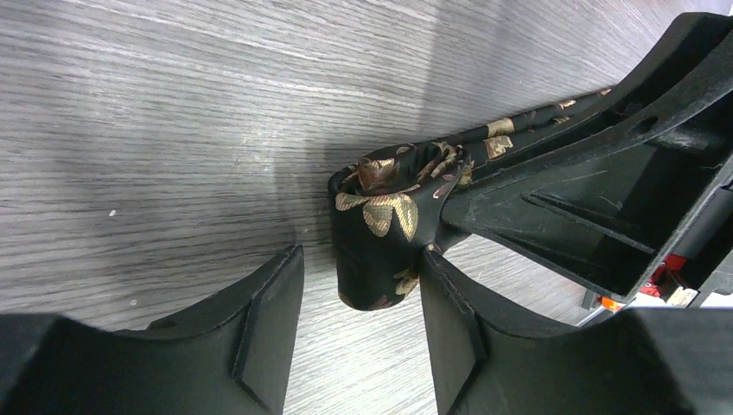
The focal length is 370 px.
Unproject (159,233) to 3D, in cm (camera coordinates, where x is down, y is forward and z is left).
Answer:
(0.7, 11.6, 6.5)

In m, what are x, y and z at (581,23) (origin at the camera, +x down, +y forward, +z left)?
(-0.133, 0.264, -0.153)

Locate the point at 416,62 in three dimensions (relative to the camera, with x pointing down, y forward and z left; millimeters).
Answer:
(-67, 169, -23)

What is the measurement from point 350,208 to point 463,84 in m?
0.111

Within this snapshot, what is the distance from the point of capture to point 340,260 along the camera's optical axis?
5.38 inches

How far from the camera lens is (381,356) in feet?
0.702

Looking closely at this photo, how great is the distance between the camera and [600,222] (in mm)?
142

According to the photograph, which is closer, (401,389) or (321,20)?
(321,20)

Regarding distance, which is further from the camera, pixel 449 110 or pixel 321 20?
pixel 449 110

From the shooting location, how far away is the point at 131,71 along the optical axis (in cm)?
10.0

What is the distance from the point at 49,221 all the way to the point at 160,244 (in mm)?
28

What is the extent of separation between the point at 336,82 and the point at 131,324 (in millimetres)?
110

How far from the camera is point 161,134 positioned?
4.29 inches

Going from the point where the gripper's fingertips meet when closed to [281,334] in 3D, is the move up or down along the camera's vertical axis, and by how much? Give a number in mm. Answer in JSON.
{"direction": "down", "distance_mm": 18}

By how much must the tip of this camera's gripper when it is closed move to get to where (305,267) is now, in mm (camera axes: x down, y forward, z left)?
(7, 9, 23)

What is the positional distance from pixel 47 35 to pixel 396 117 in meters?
0.121

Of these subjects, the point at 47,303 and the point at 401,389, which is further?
the point at 401,389

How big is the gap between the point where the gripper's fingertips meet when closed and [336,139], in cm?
4.7

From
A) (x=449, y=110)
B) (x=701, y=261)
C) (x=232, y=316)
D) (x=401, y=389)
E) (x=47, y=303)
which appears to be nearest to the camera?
(x=232, y=316)

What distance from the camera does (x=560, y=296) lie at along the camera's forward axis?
402 mm

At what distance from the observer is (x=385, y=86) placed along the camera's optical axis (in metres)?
0.161

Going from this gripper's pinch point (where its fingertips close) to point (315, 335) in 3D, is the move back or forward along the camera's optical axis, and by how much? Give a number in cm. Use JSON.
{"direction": "forward", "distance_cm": 2.5}

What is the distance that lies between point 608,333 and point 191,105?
116mm

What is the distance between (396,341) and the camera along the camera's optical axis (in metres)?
0.219

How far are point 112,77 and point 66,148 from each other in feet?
0.072

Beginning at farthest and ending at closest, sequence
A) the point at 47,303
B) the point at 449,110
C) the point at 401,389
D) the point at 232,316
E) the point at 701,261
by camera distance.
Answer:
1. the point at 401,389
2. the point at 449,110
3. the point at 701,261
4. the point at 47,303
5. the point at 232,316

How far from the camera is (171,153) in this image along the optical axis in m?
0.112
